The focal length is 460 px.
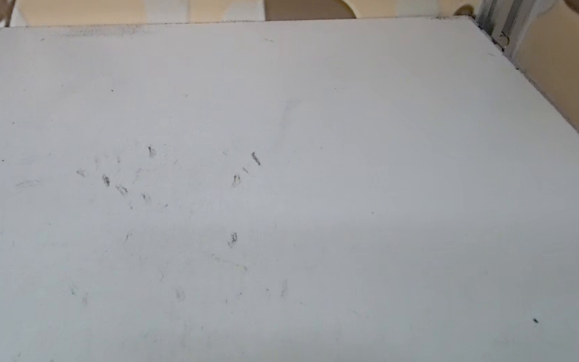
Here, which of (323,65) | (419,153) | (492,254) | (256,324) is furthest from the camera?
(323,65)

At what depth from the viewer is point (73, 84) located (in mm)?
345

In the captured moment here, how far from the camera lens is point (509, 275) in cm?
26.0

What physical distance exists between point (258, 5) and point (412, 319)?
33.4cm

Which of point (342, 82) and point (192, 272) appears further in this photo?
point (342, 82)

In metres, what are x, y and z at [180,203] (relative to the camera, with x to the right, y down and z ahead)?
(-0.066, 0.012, 0.268)

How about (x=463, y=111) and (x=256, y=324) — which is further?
(x=463, y=111)

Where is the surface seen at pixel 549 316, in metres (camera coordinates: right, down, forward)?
(0.117, 0.059, 0.244)

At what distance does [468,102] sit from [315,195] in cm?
15.3

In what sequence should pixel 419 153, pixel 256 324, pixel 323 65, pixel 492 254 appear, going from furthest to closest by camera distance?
pixel 323 65, pixel 419 153, pixel 492 254, pixel 256 324

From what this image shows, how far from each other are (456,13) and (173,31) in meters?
0.286

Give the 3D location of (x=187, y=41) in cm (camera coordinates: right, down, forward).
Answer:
(-9.4, -11.9, 40.7)

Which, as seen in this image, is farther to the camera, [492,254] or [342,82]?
[342,82]

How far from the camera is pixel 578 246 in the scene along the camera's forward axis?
0.918ft

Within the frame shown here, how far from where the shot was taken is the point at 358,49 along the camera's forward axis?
41.7 centimetres

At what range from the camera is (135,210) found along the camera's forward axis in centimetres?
25.8

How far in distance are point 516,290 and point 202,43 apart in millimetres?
295

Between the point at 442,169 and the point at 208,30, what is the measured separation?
0.785 ft

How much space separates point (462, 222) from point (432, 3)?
287 mm

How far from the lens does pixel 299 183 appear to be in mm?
291

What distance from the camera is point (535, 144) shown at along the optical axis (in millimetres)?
339

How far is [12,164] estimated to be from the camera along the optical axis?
273 mm

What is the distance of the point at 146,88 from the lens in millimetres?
349
